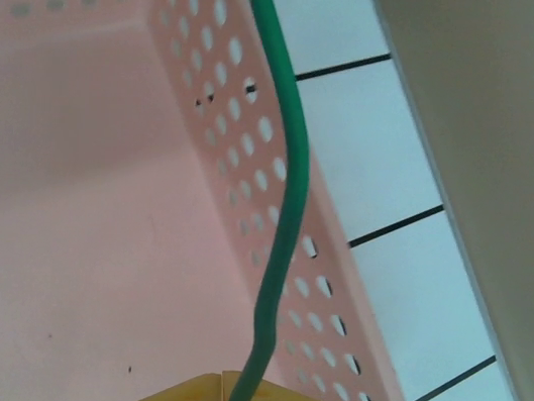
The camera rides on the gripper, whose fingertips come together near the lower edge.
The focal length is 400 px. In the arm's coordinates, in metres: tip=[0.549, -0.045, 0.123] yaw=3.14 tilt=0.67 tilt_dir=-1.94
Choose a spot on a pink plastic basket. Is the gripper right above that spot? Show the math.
Pink plastic basket: pixel (87, 148)
Spot straight below the gripper: (164, 351)
Offset right in the picture ≈ -0.037 m
Offset up in the picture ≈ 0.096 m
Picture right, in the arm's axes = (cos(yaw), sin(yaw)) = (cos(3.14), sin(3.14)) = (-1.000, 0.002)
Picture up, in the arm's axes = (-sin(yaw), cos(yaw)) = (-0.002, -1.000)
Move = offset right · picture right + offset up · picture up = -0.037 · (-1.000, 0.002) + 0.096 · (-0.002, -1.000) = (0.037, -0.096) m
New position = tip + move = (0.549, -0.045) + (0.037, -0.096) = (0.586, -0.141) m
Distance to move = √(0.037² + (-0.096)²) = 0.103 m
Lined up (within 0.02 m)? 0.103 ≥ 0.02, so no
